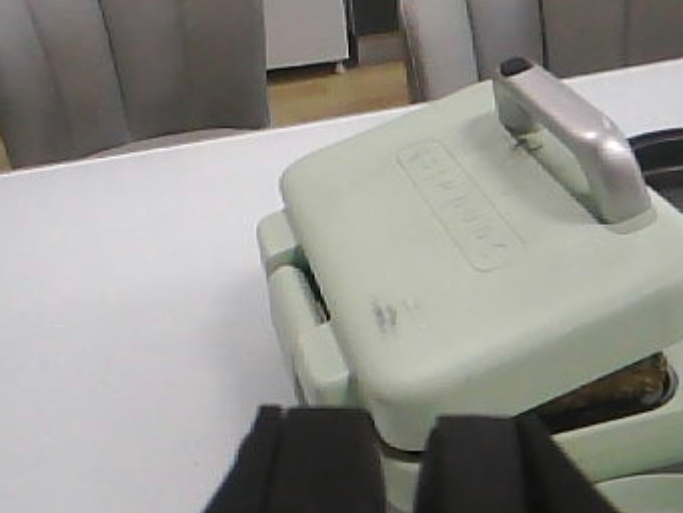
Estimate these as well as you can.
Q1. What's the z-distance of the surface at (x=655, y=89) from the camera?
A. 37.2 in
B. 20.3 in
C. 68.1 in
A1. A.

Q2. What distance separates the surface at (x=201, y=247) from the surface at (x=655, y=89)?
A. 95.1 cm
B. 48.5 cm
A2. B.

